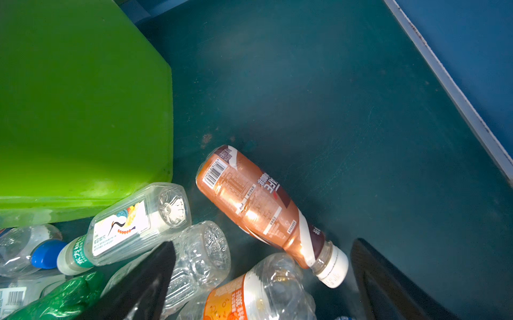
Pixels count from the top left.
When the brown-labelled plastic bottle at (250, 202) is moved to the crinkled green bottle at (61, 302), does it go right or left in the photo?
left
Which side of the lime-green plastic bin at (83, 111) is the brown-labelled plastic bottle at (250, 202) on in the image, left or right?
right
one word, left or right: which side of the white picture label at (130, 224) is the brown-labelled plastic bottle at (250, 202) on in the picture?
right
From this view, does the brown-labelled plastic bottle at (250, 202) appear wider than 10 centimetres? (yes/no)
No
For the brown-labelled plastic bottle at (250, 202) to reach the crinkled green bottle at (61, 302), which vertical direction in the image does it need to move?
down
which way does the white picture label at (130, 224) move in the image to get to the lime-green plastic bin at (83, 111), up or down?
up
